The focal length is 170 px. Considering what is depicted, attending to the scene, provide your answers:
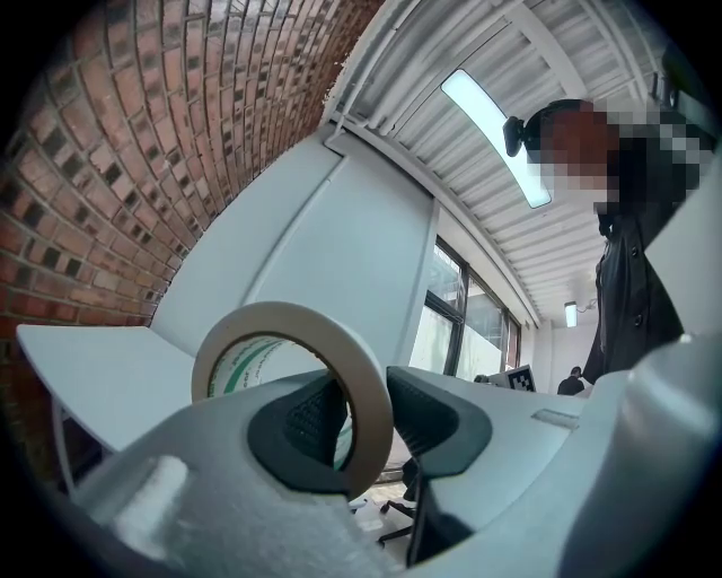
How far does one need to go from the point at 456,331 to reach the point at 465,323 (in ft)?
0.857

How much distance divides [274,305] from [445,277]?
210.9 centimetres

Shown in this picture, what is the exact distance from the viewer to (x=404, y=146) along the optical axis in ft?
4.684

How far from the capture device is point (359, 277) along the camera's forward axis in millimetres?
1017

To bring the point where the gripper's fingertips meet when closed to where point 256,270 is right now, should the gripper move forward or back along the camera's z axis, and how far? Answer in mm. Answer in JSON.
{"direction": "forward", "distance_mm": 646}

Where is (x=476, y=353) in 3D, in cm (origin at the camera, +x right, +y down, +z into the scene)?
(156.8, 96.6, 199.5)

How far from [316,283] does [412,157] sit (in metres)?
1.566

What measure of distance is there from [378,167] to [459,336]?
1963 millimetres

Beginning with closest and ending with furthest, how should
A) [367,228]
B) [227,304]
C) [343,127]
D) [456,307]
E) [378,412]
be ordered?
[378,412], [227,304], [367,228], [343,127], [456,307]

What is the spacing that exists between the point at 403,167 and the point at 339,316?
1511 millimetres

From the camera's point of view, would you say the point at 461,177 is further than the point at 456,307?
No

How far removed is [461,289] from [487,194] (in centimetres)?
118.4

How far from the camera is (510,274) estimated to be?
2.083 m

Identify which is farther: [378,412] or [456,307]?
[456,307]

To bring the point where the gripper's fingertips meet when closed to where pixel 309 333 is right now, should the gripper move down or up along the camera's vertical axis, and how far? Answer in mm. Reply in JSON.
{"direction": "up", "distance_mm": 26}

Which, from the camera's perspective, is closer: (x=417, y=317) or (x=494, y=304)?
(x=417, y=317)

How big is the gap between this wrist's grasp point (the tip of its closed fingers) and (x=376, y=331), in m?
0.914

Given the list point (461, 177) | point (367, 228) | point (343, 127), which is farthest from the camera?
point (461, 177)

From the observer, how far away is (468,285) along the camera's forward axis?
2.075 m

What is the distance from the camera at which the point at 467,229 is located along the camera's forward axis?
5.832ft

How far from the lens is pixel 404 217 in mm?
1341

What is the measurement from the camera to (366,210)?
116.2cm

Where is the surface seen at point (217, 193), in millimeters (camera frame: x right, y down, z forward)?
(-678, -422, 599)

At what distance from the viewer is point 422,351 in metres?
1.542

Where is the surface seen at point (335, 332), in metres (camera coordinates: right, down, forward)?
(-0.014, 0.026, 0.089)

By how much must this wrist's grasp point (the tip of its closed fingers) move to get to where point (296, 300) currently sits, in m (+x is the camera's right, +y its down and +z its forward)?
(-0.339, 0.032, 0.709)

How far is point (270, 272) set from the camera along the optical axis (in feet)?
2.567
